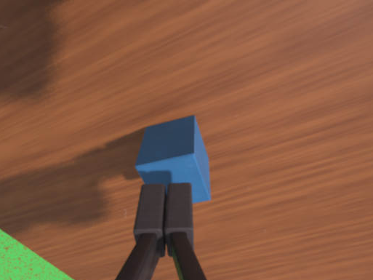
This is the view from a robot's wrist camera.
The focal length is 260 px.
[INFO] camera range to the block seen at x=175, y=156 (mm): 118
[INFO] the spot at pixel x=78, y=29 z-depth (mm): 122
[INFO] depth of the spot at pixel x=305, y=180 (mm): 171
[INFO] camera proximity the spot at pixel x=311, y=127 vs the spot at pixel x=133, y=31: spot at pixel x=133, y=31
